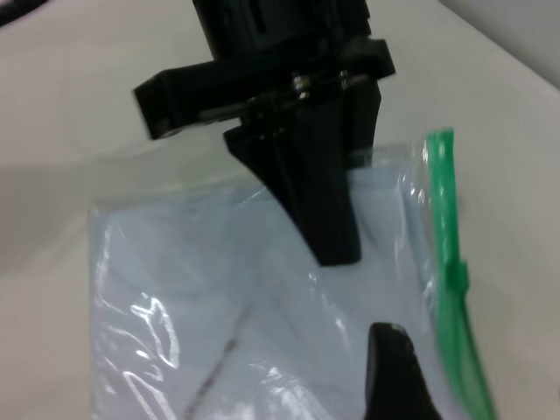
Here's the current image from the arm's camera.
Prompt: farther from camera: the spot at pixel (410,122) or the spot at pixel (553,244)? Reply in plain English.
Response: The farther one is the spot at pixel (410,122).

Prompt: Please report the distance between the lens and the spot at pixel (487,209). Reply in plain English.
Response: It's 0.389 meters away.

Prompt: How far from the camera would you say the spot at pixel (411,48) is? Reply in plain English.
Response: Roughly 0.487 meters.

Prompt: How far away from the viewer does the spot at pixel (109,179) sit? Reply in plain English.
Response: The spot at pixel (109,179) sits about 0.459 meters away.

Prompt: Tell me the distance from the camera to the spot at pixel (86,277). Reply in plain English.
Response: 0.409 meters, roughly.

Prompt: Range to the spot at pixel (430,123)? Reply in plain English.
Response: Estimated at 0.438 meters.

Prompt: How far would I have to move to get from the spot at pixel (410,122) to the spot at pixel (411,48) in a straight line? Reply in plain English.
Response: It's about 0.089 meters.

